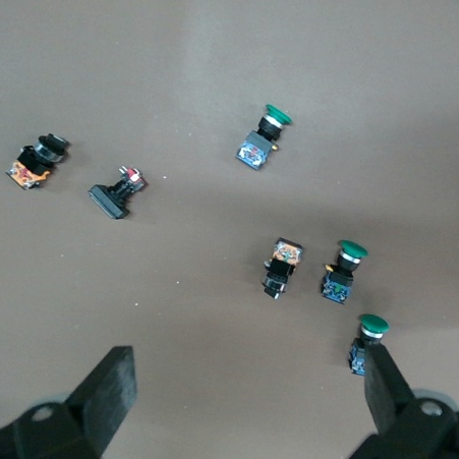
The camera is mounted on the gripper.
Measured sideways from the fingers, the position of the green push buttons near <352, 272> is 12.2 centimetres right.
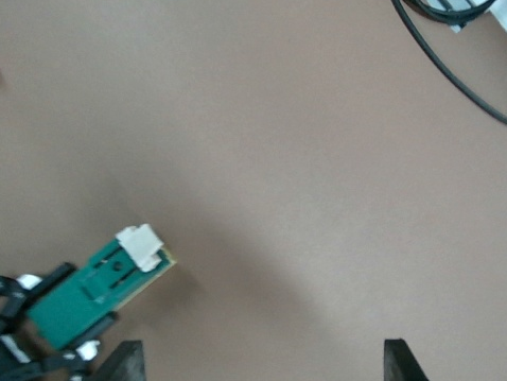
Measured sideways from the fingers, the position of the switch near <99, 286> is 15.0 centimetres left.
